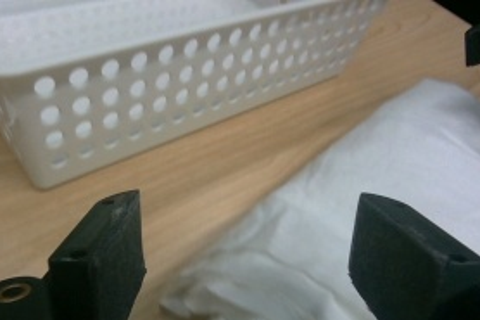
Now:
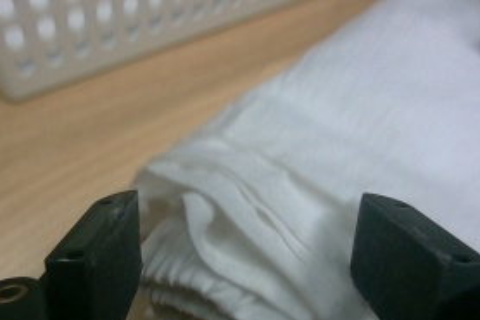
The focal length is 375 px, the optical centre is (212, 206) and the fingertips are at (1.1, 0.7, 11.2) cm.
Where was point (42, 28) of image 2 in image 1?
[79, 128]
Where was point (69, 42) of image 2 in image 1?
[101, 137]
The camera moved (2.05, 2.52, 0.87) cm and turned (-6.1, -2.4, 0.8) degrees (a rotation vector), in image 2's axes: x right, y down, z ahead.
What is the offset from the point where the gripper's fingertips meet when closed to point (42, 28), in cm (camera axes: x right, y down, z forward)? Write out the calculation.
Same point in image 1: (79, 128)
Lens distortion: small
With the camera's turn undone = (79, 128) rotated by (6.1, 2.4, -0.8) degrees = (92, 88)
Disparity in y = 88 − 28 = 60 px
Pixels from centre = 88 − 206 = -118 px
Depth = (focal length × move down − pixels from centre × move ahead) ÷ disparity = (375 × 2.52 − (-118) × 0.87) ÷ 60 = (945 − (-102.66)) ÷ 60 = 1047.66 ÷ 60 = 17.5 cm
Right of the camera = (x − centre x) × depth ÷ focal length = (42 − 212) × 17.5 ÷ 375 = -7.9 cm
Down from the camera = (y − centre y) × depth ÷ focal length = (28 − 206) × 17.5 ÷ 375 = -8.3 cm
Offset = (right, down, depth) − fingertips = (-7.9, -8.3, 17.5) − (1.1, 0.7, 11.2) = (-9.0, -9.0, 6.3) cm
If I closed now, would that point be between the fingertips? no
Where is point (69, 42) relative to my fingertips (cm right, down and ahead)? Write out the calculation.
Same point in image 1: (101, 137)
Lens distortion: small
With the camera's turn undone = (101, 137) rotated by (6.1, 2.4, -0.8) degrees = (114, 97)
Disparity in y = 97 − 42 = 55 px
Pixels from centre = 97 − 206 = -109 px
Depth = (focal length × move down − pixels from centre × move ahead) ÷ disparity = (375 × 2.52 − (-109) × 0.87) ÷ 55 = (945 − (-94.83)) ÷ 55 = 1039.83 ÷ 55 = 18.9 cm
Right of the camera = (x − centre x) × depth ÷ focal length = (69 − 212) × 18.9 ÷ 375 = -7.2 cm
Down from the camera = (y − centre y) × depth ÷ focal length = (42 − 206) × 18.9 ÷ 375 = -8.3 cm
Offset = (right, down, depth) − fingertips = (-7.2, -8.3, 18.9) − (1.1, 0.7, 11.2) = (-8.3, -9.0, 7.7) cm
If I closed now, would that point be between the fingertips? no
